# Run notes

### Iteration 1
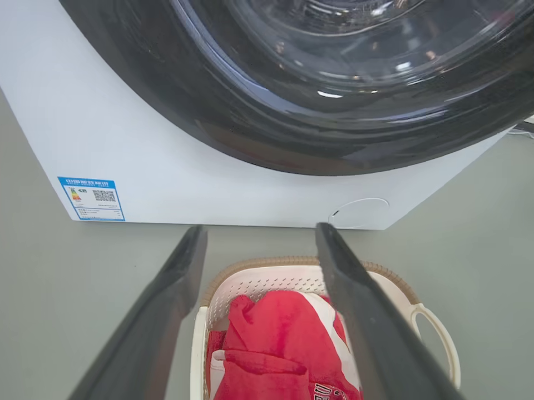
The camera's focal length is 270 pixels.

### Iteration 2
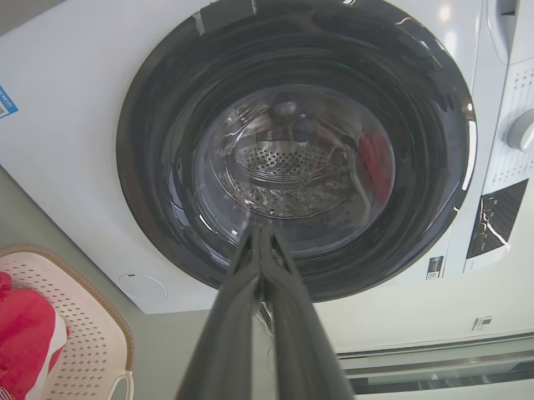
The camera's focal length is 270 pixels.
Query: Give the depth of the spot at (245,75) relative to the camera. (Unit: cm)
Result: 30.5 cm.
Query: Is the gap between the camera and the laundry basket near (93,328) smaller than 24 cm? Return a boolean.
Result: False
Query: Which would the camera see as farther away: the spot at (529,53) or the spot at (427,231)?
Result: The spot at (427,231).
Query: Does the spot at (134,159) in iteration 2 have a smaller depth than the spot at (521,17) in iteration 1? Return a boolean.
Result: False
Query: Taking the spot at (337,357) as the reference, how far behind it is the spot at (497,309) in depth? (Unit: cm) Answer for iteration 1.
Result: 17.8 cm.
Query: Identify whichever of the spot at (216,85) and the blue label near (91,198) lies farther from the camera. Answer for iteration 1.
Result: The blue label near (91,198).
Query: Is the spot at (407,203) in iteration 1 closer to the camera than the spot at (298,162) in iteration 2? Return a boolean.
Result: False
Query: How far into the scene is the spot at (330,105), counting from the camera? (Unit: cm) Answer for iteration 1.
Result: 26.9 cm.
